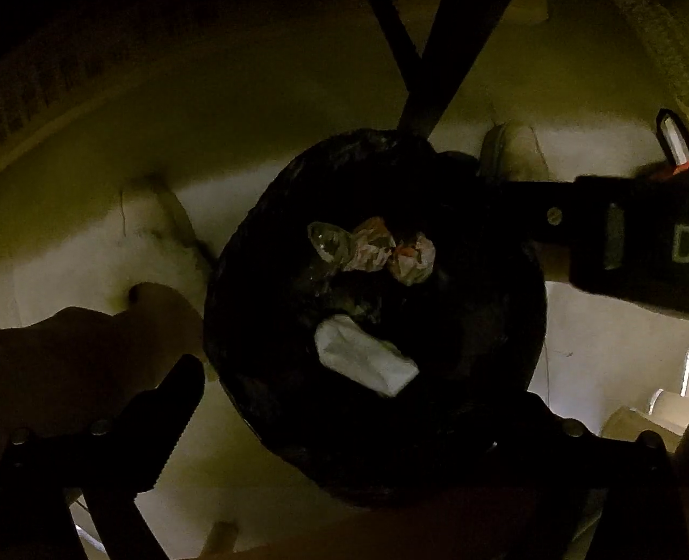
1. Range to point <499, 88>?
about 398 mm
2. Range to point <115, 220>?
about 303 mm
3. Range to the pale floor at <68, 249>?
about 344 mm
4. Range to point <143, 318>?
about 234 mm
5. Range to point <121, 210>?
about 302 mm
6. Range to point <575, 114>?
about 415 mm
